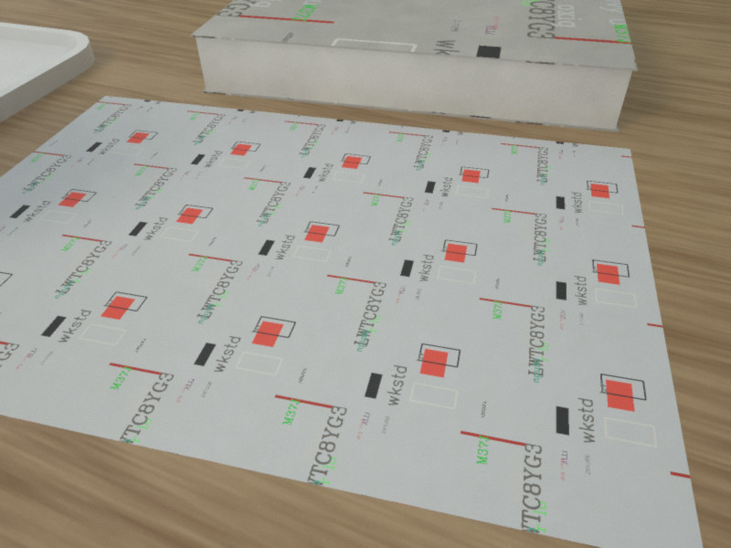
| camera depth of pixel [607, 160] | 29.0 cm. |
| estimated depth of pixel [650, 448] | 17.1 cm. |
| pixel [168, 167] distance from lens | 29.0 cm. |
